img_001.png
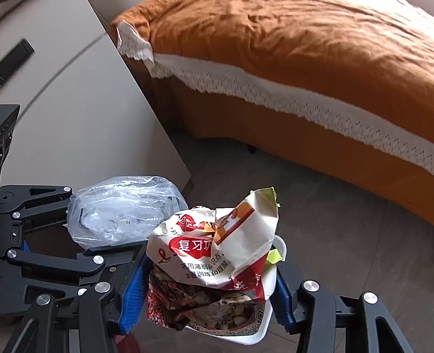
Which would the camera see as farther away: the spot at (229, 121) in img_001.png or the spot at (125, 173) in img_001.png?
the spot at (229, 121) in img_001.png

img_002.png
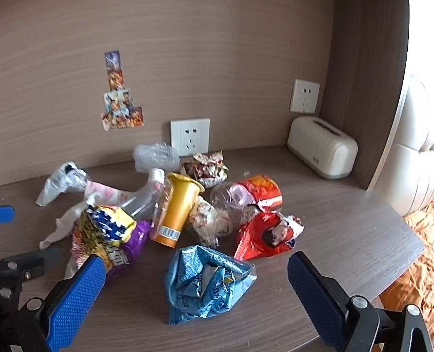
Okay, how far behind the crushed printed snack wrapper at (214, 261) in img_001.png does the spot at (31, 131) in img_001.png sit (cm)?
15.8 cm

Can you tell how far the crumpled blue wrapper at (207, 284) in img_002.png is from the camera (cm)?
18.6 cm

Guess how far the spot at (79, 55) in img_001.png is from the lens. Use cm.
25.9 cm

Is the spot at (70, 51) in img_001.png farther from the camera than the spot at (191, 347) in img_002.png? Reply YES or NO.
YES

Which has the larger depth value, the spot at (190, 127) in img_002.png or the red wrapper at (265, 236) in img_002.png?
the spot at (190, 127) in img_002.png

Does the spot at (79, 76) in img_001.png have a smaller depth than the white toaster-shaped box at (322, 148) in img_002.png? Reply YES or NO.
YES

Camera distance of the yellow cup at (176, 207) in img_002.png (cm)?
27.4 cm

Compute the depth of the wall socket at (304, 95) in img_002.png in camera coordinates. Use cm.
51.8 cm

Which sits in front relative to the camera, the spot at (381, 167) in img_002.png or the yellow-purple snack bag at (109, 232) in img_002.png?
the yellow-purple snack bag at (109, 232) in img_002.png

